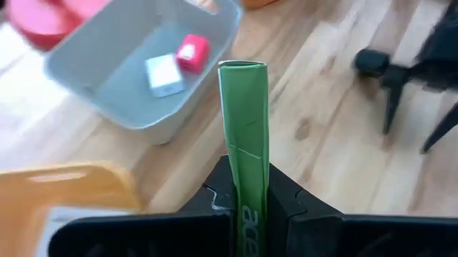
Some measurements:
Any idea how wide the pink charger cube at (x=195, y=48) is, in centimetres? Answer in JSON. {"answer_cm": 4.0}
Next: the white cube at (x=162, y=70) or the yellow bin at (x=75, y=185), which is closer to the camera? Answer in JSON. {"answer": "yellow bin"}
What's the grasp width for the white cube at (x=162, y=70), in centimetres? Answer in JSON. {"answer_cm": 4.0}
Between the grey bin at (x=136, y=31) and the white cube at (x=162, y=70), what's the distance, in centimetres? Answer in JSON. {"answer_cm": 8.0}
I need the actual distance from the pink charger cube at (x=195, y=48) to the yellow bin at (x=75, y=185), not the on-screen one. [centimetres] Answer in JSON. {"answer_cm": 21.0}
